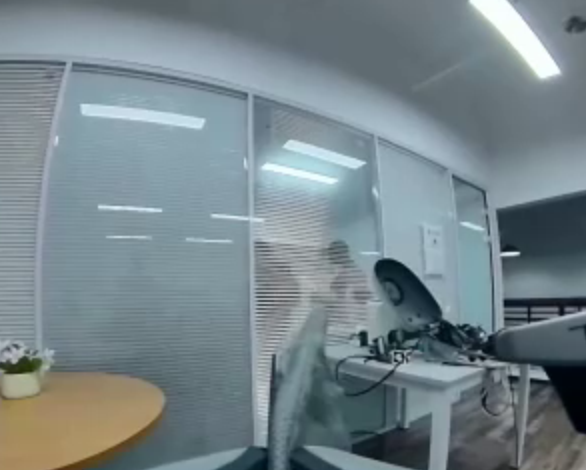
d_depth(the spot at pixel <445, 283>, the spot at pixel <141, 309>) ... 1.34 metres
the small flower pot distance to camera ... 0.66 metres
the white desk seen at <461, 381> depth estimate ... 0.94 metres
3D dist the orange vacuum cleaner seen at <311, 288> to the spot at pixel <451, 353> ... Not found
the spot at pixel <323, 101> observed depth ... 2.28 metres
